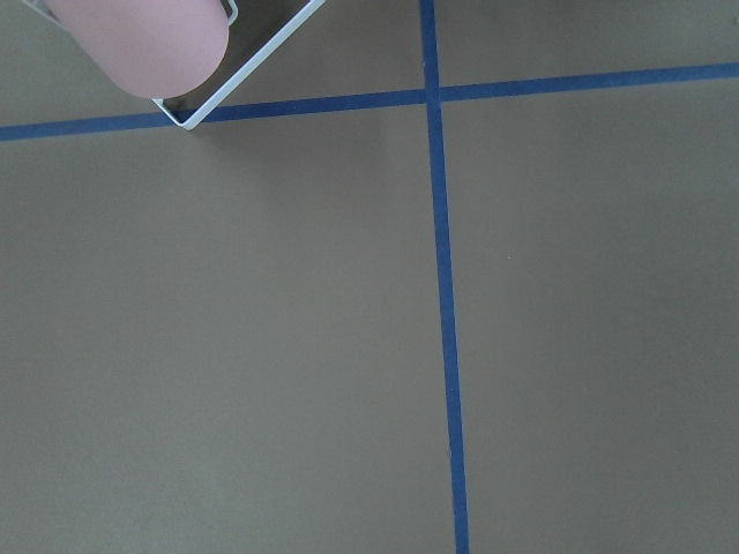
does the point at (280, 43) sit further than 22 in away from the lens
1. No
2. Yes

1.

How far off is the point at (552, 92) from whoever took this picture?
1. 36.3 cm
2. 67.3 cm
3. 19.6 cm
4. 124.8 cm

1.

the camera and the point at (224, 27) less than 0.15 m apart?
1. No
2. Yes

1.

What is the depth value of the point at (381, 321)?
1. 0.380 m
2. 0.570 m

1.

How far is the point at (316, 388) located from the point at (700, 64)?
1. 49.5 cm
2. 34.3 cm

2.

